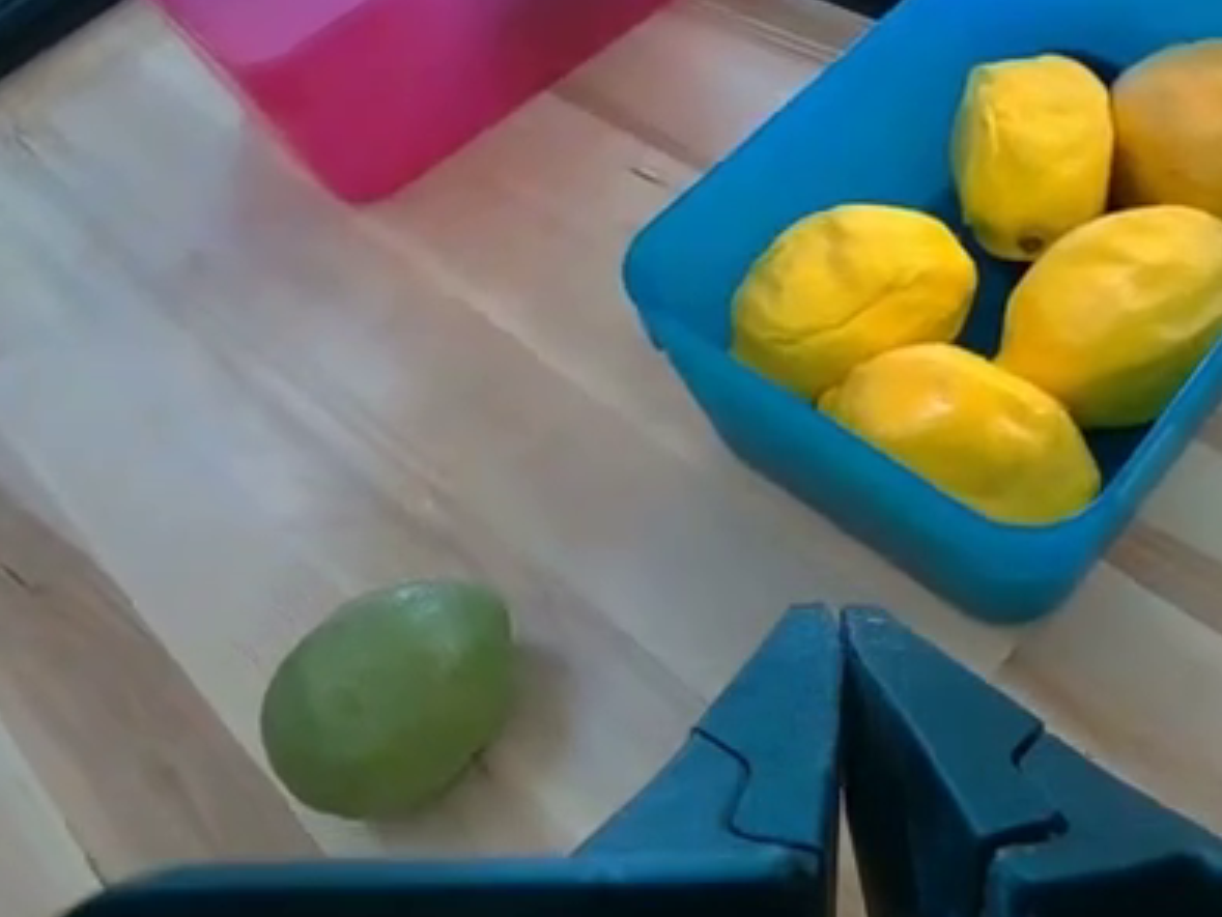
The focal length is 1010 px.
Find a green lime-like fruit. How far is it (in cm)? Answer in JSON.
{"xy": [396, 679], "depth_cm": 22.3}
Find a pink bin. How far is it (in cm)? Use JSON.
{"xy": [380, 26], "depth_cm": 32.8}
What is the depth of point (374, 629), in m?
0.228
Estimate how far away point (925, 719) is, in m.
0.076
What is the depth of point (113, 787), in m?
0.261
